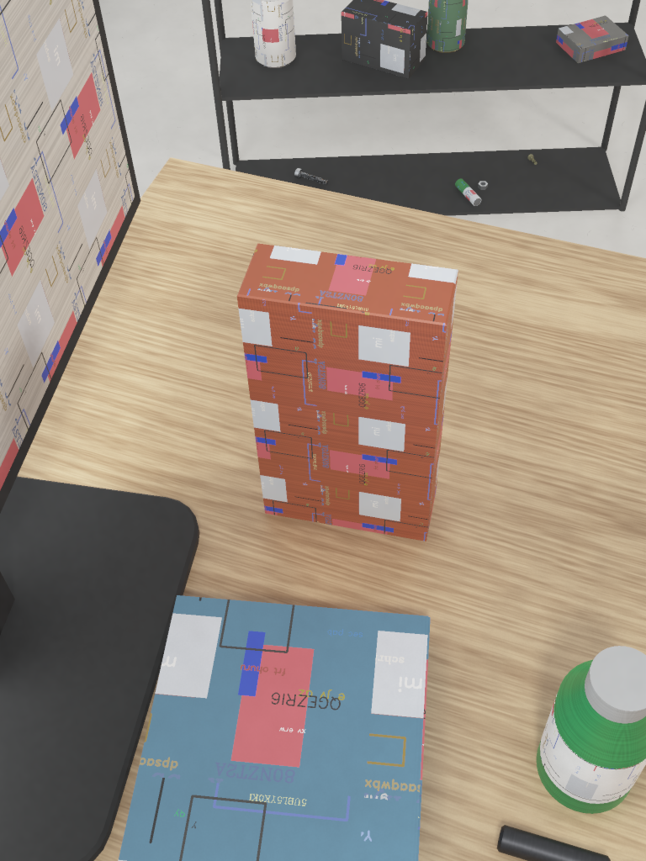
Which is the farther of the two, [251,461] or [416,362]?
[251,461]

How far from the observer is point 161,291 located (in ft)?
2.45

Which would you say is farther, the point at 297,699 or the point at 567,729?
the point at 297,699

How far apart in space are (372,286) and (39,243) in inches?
6.99

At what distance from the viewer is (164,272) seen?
0.76 m

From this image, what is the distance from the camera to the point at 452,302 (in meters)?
0.48

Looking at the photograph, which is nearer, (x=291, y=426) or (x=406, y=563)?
(x=291, y=426)

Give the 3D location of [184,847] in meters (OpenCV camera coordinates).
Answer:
(-0.064, 0.194, 0.480)

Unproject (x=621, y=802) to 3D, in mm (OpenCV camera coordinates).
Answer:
(147, 184, 512)

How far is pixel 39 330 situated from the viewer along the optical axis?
54.4 cm

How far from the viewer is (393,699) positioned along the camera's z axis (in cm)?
52.1

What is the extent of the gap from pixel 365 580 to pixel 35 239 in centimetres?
25.9

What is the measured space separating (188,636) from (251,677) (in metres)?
0.04

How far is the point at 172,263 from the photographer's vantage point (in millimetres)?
763

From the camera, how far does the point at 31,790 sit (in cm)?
51.4

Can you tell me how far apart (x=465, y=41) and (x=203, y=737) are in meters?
1.57

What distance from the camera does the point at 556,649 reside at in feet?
1.85
